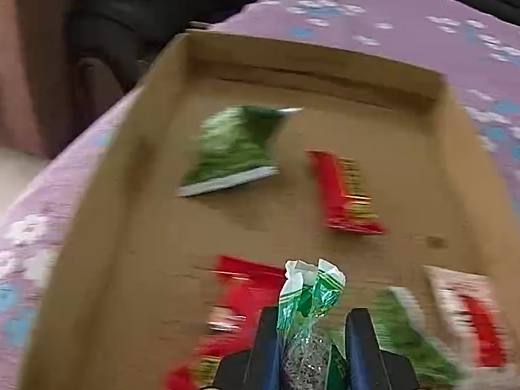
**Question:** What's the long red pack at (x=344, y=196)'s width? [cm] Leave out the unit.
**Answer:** 2.3

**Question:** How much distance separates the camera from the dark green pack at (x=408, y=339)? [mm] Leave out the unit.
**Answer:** 152

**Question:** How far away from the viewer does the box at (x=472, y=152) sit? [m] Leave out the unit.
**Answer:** 0.250

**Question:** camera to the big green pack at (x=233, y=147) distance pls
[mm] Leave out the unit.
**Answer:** 202

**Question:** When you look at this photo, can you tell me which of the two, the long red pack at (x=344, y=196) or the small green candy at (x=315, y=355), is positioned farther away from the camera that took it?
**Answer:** long red pack

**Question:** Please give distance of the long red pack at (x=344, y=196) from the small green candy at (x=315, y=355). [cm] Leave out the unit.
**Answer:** 11.1

